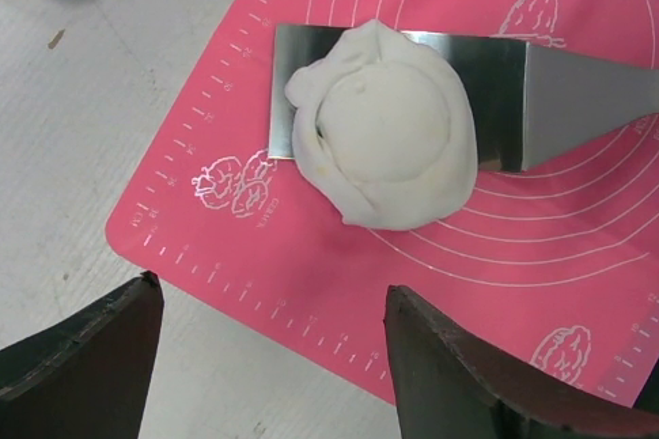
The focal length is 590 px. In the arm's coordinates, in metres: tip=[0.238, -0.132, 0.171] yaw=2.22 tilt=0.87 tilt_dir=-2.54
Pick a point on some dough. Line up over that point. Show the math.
Dough: pixel (383, 120)
Spot straight below the gripper: (264, 255)
Gap right in the picture ≈ 0.055 m
Gap up in the picture ≈ 0.066 m
Picture right, in the arm's axes = (cos(yaw), sin(yaw)) = (cos(2.22), sin(2.22)) = (-0.605, 0.797)
Picture up, in the arm's axes = (-sin(yaw), cos(yaw)) = (-0.797, -0.605)
Move = gap right × picture right + gap up × picture up = 0.055 × (-0.605, 0.797) + 0.066 × (-0.797, -0.605) = (-0.086, 0.004) m
Goal = tip + move = (0.238, -0.132) + (-0.086, 0.004) = (0.152, -0.128) m
Distance to move = √((-0.086)² + 0.004²) = 0.086 m
Lined up to begin with (within 0.02 m)? 0.086 ≥ 0.02, so no
